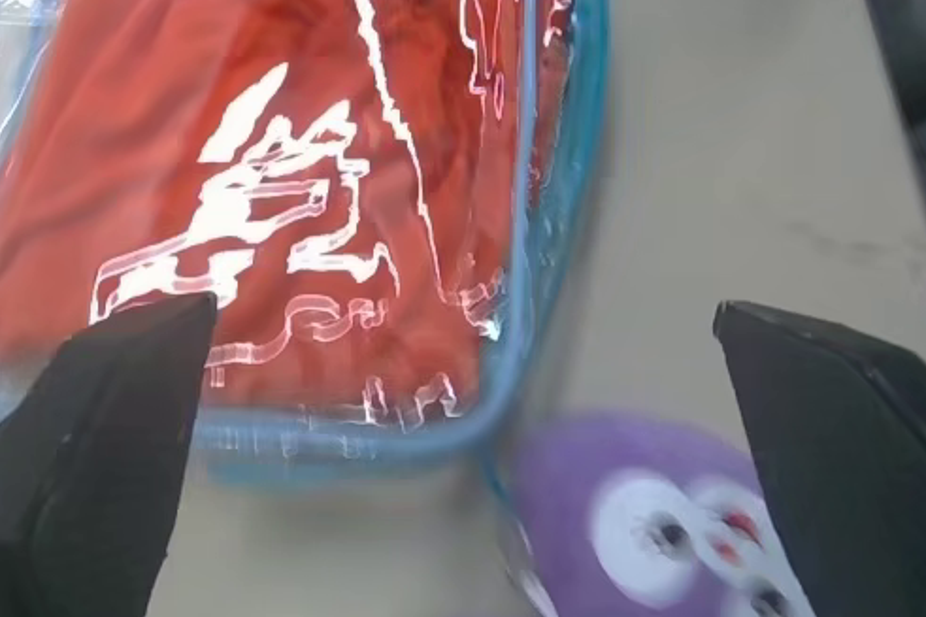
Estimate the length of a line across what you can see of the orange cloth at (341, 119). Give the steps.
Actual span ≈ 15.1 cm
Opposite edges: (40, 76), (516, 144)
Apparent span = √((516 − 40)² + (144 − 76)²) = 481 px
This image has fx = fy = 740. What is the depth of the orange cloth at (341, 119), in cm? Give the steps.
Distance = focal length × actual span ÷ apparent span = 740 × 15.1 ÷ 481 = 23.2 cm
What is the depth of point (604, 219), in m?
0.22
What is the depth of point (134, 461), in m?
0.07
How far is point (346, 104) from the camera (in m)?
0.22
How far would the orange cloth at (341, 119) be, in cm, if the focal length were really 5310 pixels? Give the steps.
Distance = focal length × actual span ÷ apparent span = 5310 × 15.1 ÷ 481 = 166.7 cm
